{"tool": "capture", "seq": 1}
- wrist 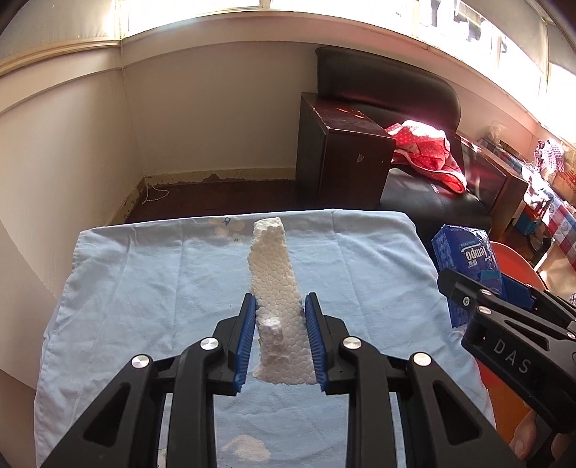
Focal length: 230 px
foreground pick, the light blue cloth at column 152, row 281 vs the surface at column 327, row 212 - The light blue cloth at column 152, row 281
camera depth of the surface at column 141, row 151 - 1120 mm
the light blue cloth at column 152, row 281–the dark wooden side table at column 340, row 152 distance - 477 mm
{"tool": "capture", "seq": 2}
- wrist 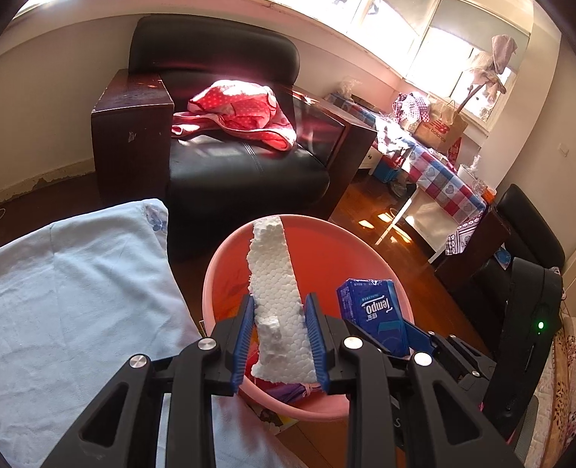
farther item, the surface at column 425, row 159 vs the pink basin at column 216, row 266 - The surface at column 425, row 159
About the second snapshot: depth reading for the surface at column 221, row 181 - 588 mm
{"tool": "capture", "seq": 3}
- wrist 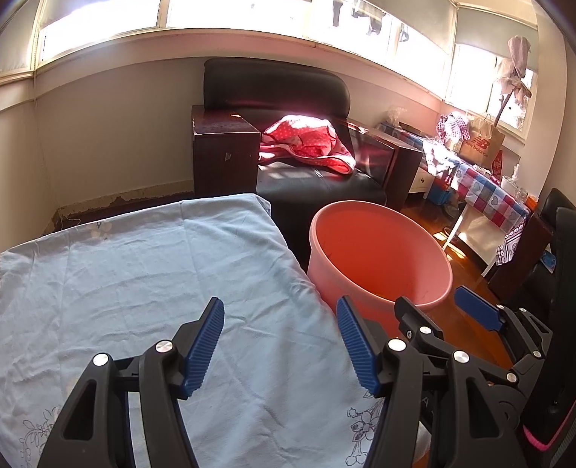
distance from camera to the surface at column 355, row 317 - 97 mm
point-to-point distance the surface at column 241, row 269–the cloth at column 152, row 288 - 115 mm
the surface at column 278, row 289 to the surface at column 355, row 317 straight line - 179 mm
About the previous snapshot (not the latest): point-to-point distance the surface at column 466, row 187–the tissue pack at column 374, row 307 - 1257 mm
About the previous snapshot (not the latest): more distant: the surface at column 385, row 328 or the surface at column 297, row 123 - The surface at column 297, row 123
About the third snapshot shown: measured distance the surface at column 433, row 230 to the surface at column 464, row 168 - 534 mm
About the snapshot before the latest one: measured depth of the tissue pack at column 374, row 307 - 170 mm
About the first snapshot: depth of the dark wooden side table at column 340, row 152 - 527 mm
